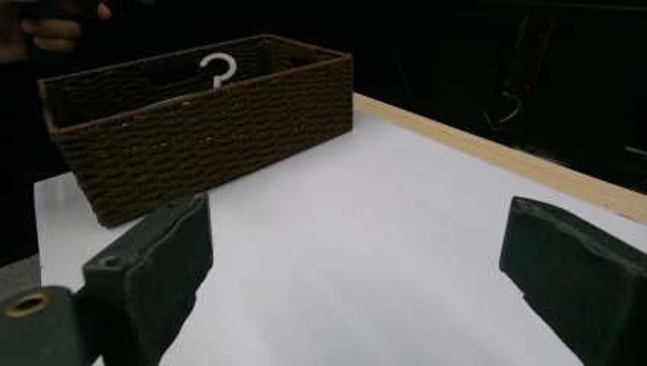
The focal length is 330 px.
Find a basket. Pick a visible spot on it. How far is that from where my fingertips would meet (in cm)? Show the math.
Where the fingertips would meet: pixel (349, 202), depth ≈ 11.2 cm
Basket: pixel (199, 130), depth ≈ 40.1 cm
Forward = object depth - fingertip depth = 40.1 - 11.2 = 28.9 cm
Right of the fingertips ≈ -15.9 cm
Down from the fingertips ≈ -7.0 cm
Distance = √(forward² + right² + down²) = √(28.9² + (-15.9)² + (-7.0)²) = 33.7 cm
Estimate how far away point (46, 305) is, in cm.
5.5
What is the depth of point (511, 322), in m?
0.26
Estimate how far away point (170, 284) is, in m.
0.07
